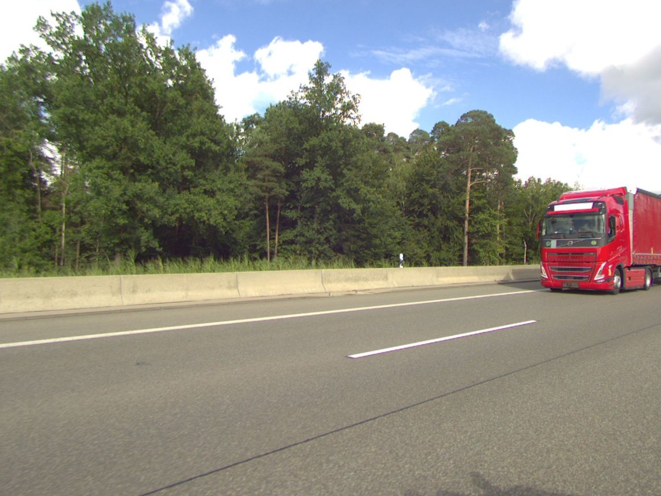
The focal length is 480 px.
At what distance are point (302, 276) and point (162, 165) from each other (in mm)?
19168

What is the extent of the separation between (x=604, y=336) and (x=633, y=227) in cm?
1298

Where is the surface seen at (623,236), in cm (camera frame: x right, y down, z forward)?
(1094, -41, 1860)

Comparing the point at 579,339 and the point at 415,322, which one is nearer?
the point at 579,339

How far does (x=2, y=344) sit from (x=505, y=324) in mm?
9077

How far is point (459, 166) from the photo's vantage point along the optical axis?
64115mm

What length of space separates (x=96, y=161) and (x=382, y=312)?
1943cm

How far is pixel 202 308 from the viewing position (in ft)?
38.7

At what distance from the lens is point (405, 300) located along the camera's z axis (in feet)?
47.6

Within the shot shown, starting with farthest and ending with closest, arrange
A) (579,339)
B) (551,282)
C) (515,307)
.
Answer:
(551,282), (515,307), (579,339)

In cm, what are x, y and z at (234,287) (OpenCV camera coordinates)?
(-289, 116, 1414)

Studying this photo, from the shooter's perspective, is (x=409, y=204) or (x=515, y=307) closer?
(x=515, y=307)

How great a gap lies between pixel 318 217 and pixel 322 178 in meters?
6.38

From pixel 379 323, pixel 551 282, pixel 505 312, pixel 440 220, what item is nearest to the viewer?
pixel 379 323

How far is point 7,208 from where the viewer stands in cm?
3505

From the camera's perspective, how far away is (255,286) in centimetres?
1468

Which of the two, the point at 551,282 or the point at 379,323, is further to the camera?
the point at 551,282

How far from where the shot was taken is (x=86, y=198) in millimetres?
23328

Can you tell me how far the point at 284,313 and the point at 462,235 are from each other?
55.3 meters

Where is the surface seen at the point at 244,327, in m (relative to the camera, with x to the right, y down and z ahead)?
(-1.64, 1.46, 9.02)

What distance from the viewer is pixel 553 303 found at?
14338 mm

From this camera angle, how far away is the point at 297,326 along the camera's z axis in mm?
9265

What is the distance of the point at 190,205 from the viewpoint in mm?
27367
